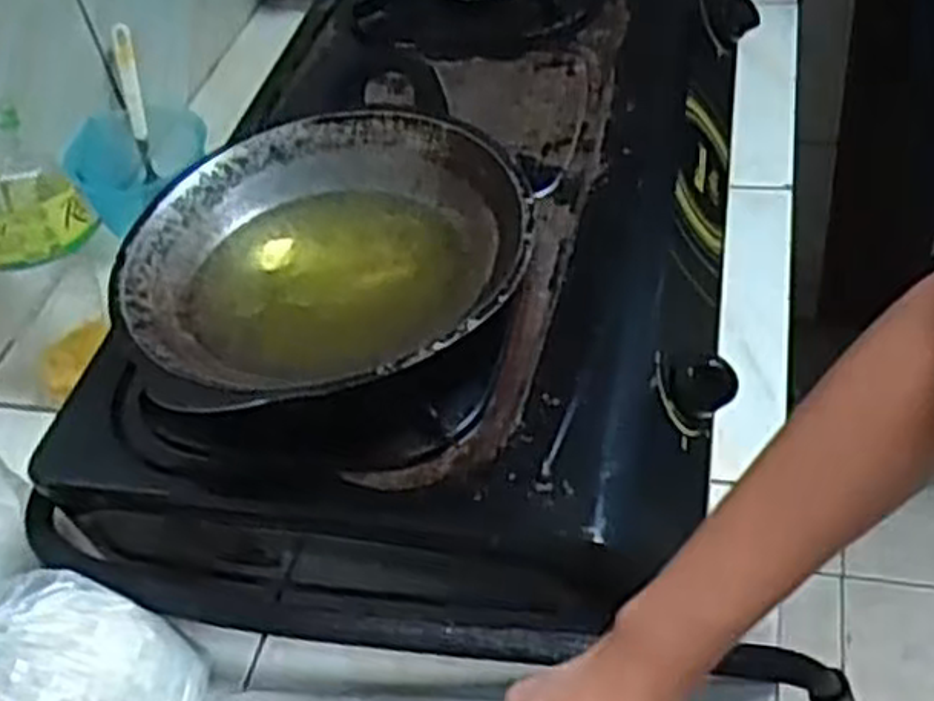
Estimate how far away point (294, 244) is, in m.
0.600
